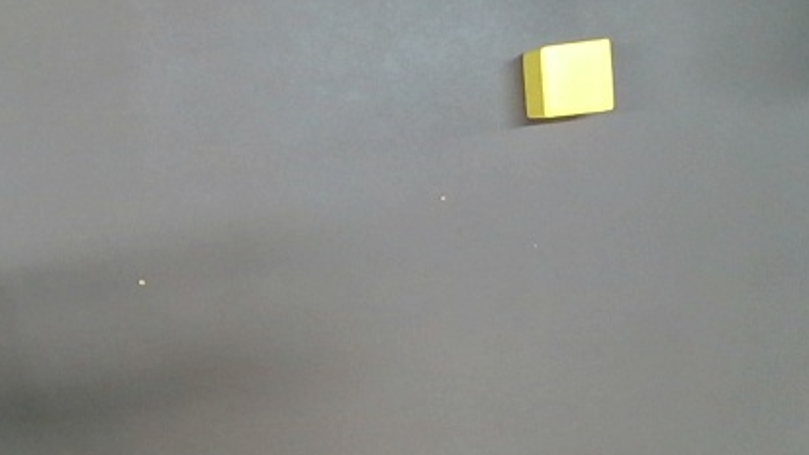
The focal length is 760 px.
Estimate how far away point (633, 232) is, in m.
0.593
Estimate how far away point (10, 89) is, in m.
0.586
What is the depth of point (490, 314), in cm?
60.6
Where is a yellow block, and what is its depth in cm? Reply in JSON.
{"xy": [569, 77], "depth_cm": 52.9}
